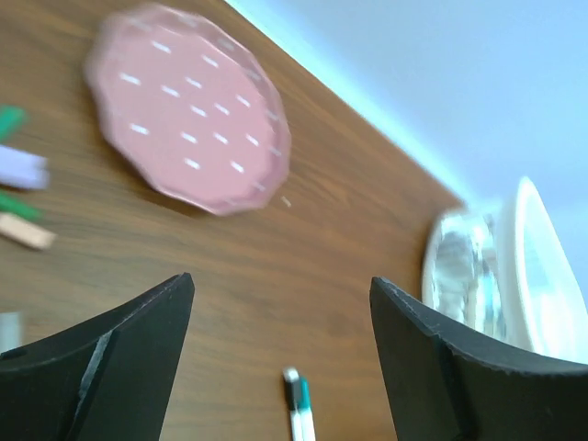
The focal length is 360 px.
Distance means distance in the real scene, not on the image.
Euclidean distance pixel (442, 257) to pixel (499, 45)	314 millimeters.
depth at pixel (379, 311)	129 millimeters.
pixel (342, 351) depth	425 millimeters.
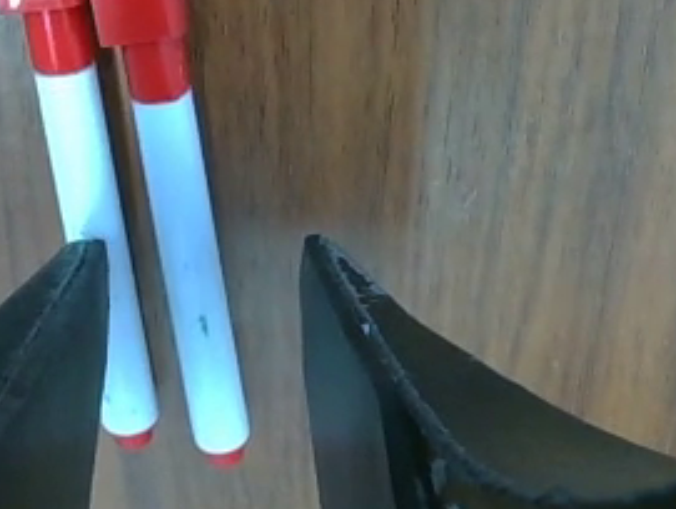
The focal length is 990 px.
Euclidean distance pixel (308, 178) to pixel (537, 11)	43 millimeters.
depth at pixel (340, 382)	104 millimeters.
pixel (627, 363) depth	182 millimeters.
